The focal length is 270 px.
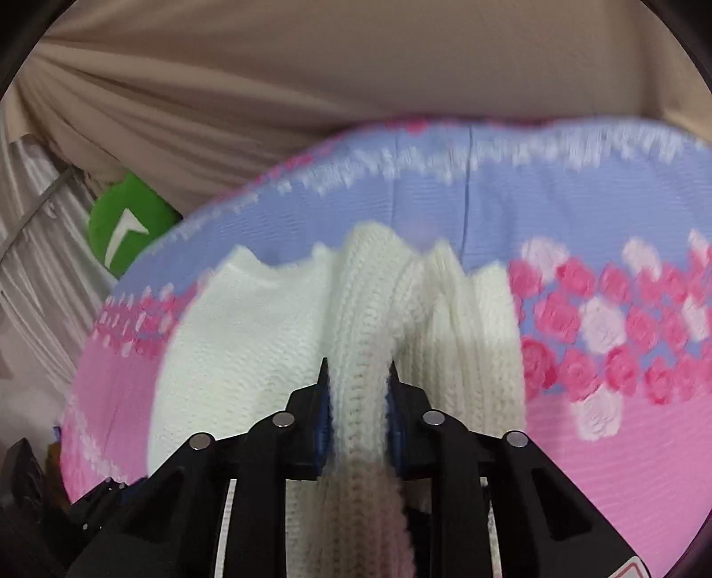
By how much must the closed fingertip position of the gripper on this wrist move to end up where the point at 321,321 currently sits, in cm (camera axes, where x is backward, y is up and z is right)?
(-1.8, 2.5, -2.0)

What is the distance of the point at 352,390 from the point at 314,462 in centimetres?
3.5

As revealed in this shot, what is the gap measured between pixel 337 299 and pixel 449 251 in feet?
0.258

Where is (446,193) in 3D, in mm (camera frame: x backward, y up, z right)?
(-231, 97, 82)

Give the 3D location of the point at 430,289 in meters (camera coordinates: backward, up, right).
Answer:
(-0.140, 0.005, 0.038)

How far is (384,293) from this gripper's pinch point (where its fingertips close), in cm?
4.1

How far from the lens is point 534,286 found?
0.153 meters

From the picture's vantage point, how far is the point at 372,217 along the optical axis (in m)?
0.252

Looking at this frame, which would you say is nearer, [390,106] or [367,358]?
[367,358]

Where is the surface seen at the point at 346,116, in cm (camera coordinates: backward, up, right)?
(-33.3, 26.2, -1.5)

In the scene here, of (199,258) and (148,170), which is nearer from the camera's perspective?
(199,258)

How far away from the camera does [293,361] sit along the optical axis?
0.443ft

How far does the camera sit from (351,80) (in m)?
0.267

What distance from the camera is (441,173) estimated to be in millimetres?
246

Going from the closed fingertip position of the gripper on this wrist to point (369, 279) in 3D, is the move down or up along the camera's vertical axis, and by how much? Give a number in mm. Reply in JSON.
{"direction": "up", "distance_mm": 46}

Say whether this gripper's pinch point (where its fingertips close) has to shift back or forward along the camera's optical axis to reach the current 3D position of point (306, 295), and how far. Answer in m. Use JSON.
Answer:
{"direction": "forward", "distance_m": 0.041}

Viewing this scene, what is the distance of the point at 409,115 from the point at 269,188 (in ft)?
0.720

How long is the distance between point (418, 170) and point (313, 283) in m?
0.177

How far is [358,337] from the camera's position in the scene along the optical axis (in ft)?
0.366

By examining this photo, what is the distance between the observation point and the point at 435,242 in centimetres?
21.0

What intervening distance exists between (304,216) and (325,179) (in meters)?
0.056

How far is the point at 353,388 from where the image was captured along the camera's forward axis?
0.321ft

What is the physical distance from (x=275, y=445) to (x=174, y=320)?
33.6cm

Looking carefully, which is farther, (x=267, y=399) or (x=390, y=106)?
(x=390, y=106)

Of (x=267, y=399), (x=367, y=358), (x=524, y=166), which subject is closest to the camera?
(x=367, y=358)

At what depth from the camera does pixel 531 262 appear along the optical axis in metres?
0.162

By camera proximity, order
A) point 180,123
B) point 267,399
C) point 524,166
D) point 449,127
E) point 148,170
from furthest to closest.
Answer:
point 148,170 → point 180,123 → point 449,127 → point 524,166 → point 267,399
